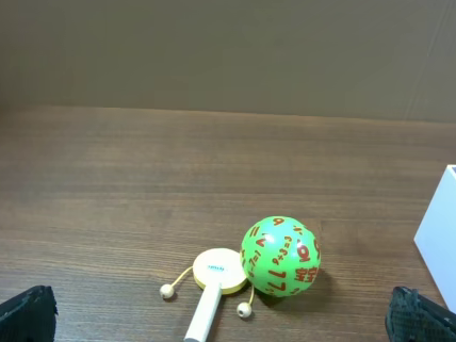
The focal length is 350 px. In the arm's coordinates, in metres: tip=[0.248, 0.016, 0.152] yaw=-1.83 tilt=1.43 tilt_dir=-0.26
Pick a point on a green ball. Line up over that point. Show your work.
Green ball: at (280, 248)
Going straight down, the gripper lands: below the image
Offset right in the image ≈ 0.046 m
Offset up in the image ≈ 0.129 m
Image right, in the arm's axes = (cos(yaw), sin(yaw)) = (cos(-1.83), sin(-1.83)) = (-0.256, -0.967)
Image up, in the arm's axes = (-sin(yaw), cos(yaw)) = (0.967, -0.256)
Move = offset right · image right + offset up · image up = 0.046 · (-0.256, -0.967) + 0.129 · (0.967, -0.256) = (0.113, -0.078) m
New position = tip + move = (0.248, 0.016) + (0.113, -0.078) = (0.361, -0.062) m
Length of the move = √(0.113² + (-0.078)²) = 0.137 m
Lined up already (within 0.02 m)? 0.137 ≥ 0.02, so no
